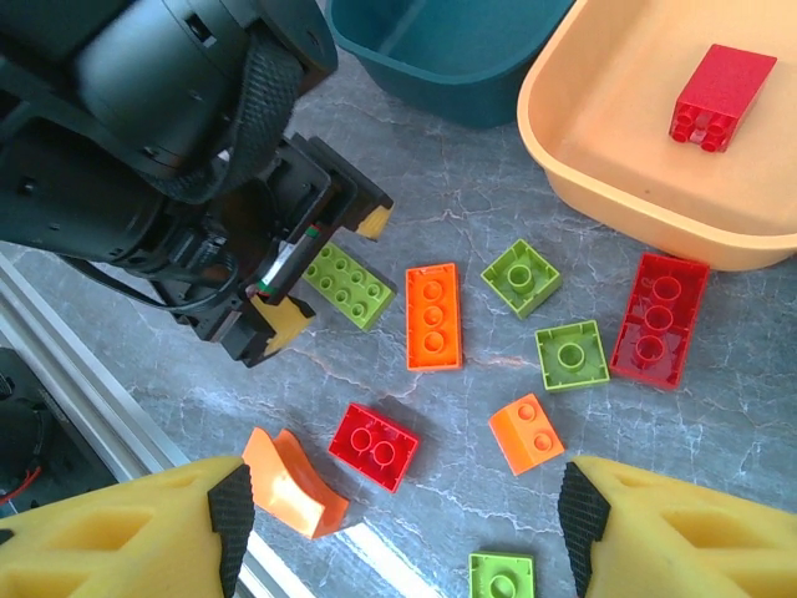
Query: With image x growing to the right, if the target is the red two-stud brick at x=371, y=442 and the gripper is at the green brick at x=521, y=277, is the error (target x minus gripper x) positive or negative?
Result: negative
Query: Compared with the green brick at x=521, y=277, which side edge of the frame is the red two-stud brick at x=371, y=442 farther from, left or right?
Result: right
